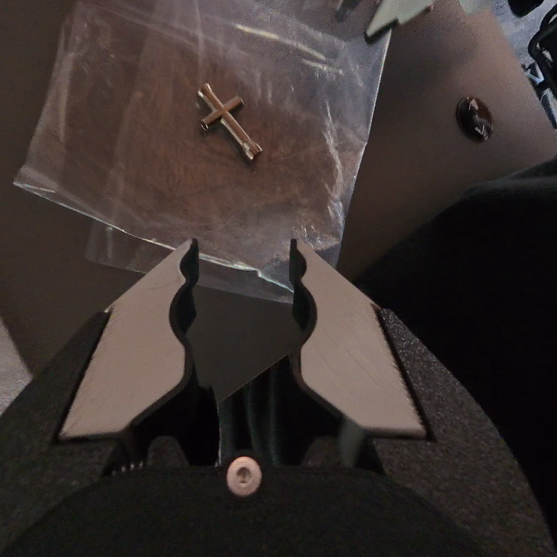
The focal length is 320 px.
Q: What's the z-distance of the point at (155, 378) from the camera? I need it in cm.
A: 7.0 centimeters
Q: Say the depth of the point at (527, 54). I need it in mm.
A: 2074 millimeters
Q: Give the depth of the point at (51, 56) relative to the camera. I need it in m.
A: 0.140 meters
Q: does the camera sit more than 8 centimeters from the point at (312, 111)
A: Yes
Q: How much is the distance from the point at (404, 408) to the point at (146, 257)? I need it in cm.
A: 12.6 centimeters
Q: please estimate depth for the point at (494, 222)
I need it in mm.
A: 190 millimeters
